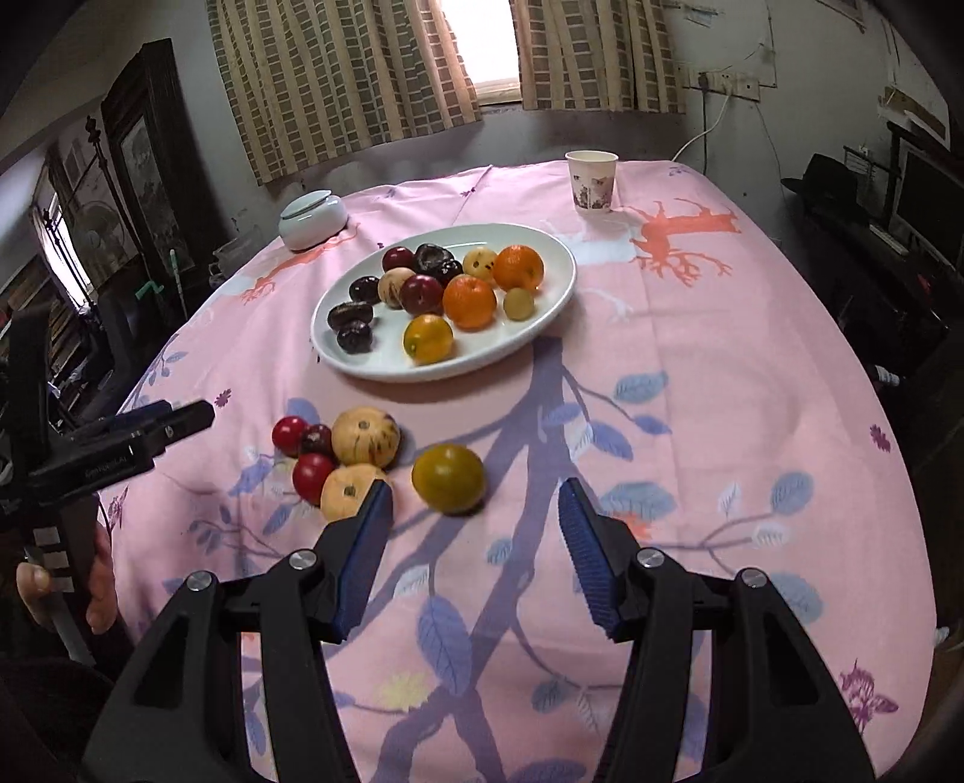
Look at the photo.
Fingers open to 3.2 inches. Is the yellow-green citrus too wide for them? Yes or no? no
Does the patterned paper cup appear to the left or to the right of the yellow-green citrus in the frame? right
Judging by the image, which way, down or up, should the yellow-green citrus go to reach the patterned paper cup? up
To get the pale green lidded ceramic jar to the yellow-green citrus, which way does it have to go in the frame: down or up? down
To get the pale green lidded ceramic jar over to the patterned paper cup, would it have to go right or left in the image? right
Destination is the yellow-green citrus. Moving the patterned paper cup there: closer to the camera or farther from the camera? closer
